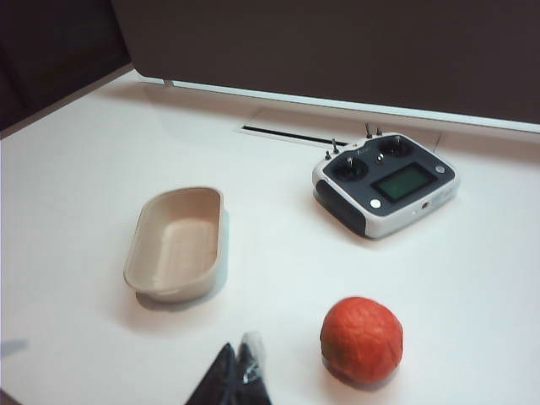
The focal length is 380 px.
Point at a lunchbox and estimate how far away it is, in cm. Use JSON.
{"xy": [172, 245], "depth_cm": 54.1}
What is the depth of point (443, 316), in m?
0.41
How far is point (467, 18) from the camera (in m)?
0.59
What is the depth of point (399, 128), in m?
0.72
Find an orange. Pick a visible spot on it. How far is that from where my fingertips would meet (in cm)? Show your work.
Where the fingertips would meet: at (238, 350), depth ≈ 9.6 cm
Orange: at (362, 339), depth ≈ 33.0 cm
Forward = object depth − fingertip depth = 33.0 − 9.6 = 23.4 cm
Right of the fingertips ≈ 8.4 cm
Down from the fingertips ≈ 8.1 cm
Straight-line distance = √(forward² + right² + down²) = √(23.4² + 8.4² + 8.1²) = 26.1 cm
